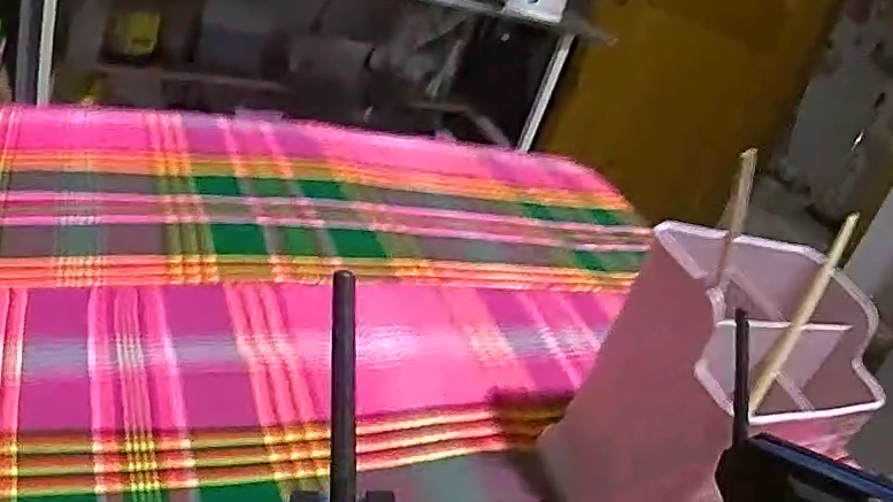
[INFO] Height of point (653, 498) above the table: 4.5 cm
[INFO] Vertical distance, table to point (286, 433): 0.0 cm
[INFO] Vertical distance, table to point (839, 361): 10.4 cm
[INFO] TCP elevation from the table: 14.3 cm
